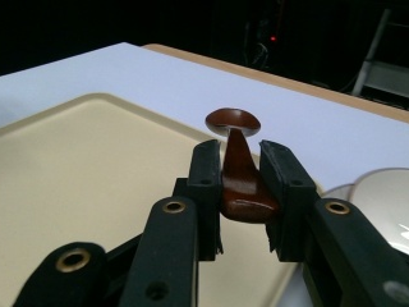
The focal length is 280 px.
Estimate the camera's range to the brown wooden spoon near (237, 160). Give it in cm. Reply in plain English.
Somewhere near 11.5 centimeters.
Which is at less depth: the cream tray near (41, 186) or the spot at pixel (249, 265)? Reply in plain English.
The spot at pixel (249, 265), it seems.
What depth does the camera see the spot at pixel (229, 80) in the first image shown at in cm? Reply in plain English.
It's roughly 51.6 centimeters from the lens.
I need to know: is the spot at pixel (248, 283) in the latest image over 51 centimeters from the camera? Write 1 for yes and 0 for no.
0
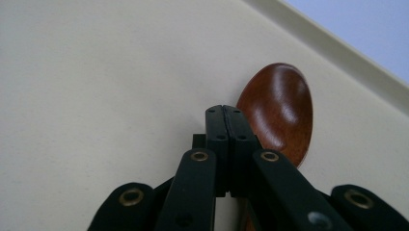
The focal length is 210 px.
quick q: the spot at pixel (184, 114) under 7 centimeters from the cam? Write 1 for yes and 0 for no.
0
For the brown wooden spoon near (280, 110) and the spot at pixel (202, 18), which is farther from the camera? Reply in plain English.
I'd go with the spot at pixel (202, 18).
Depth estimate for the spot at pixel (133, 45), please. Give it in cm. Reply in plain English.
13.9 centimeters from the camera.
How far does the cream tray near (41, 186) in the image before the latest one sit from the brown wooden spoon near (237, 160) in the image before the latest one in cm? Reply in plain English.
I get 25.6 centimeters.
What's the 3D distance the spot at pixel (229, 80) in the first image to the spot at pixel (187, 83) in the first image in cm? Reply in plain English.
approx 7.9 centimeters
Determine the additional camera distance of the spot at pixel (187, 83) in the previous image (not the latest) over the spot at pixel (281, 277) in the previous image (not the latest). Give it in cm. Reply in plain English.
Roughly 30.3 centimeters farther from the camera.
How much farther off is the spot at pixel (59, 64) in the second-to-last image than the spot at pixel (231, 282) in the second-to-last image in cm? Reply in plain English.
Around 36.1 centimeters deeper.
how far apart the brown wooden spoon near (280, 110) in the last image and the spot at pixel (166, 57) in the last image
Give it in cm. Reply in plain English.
Approximately 8.1 centimeters.
